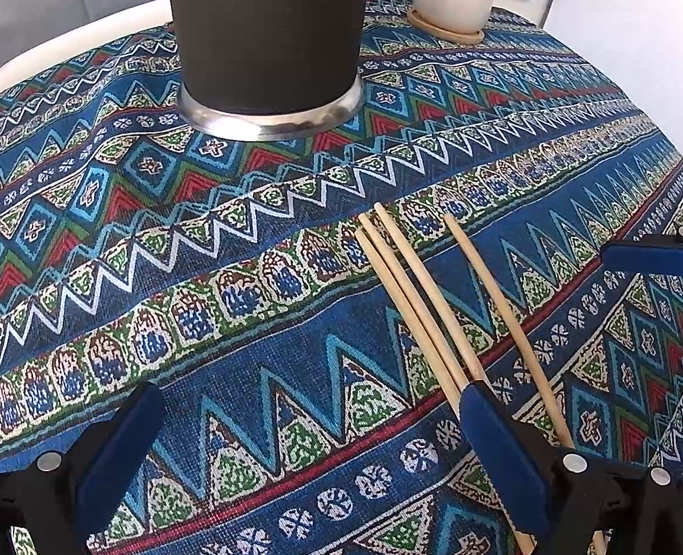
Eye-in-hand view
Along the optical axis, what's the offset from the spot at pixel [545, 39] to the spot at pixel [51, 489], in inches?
-13.0
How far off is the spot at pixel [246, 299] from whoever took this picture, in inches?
5.1
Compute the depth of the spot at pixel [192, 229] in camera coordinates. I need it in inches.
5.7
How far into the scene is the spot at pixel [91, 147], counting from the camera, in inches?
6.3
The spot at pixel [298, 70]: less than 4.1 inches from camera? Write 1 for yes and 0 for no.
0
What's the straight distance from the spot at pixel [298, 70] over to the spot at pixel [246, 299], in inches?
4.4
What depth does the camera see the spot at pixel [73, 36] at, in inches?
10.7
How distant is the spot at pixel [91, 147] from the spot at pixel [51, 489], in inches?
7.2
